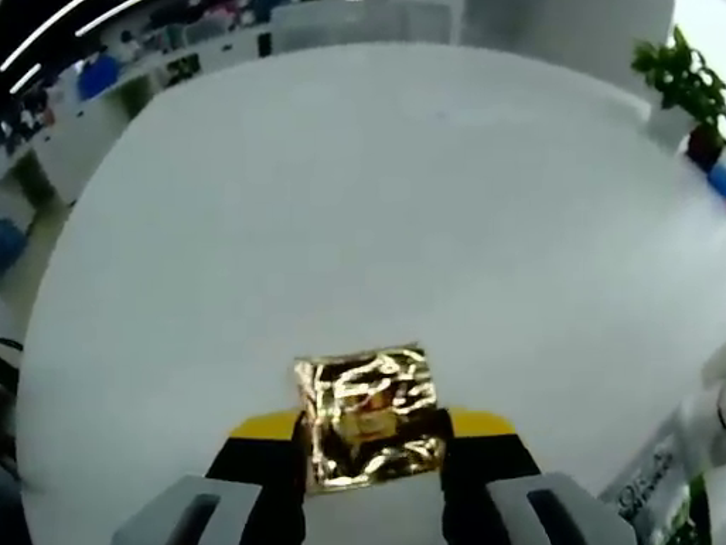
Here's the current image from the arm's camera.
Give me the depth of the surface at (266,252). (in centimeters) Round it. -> Somewhere near 19 cm.
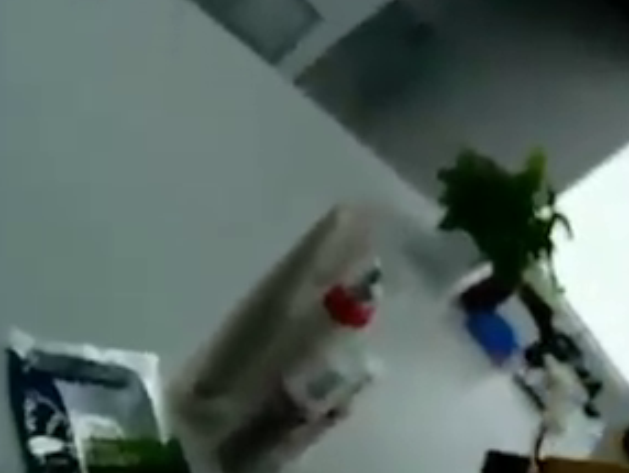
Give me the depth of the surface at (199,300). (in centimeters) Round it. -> Somewhere near 40 cm.
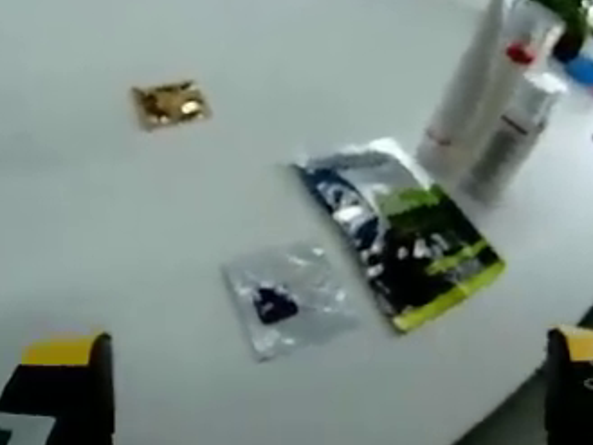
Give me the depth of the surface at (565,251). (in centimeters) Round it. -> Somewhere near 30 cm.
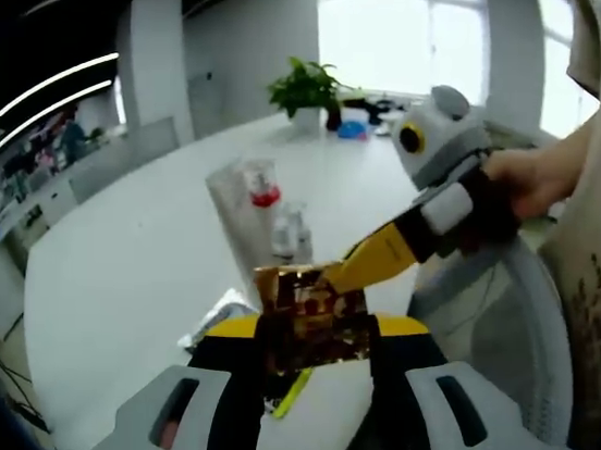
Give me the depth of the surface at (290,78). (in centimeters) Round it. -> Somewhere near 90 cm.
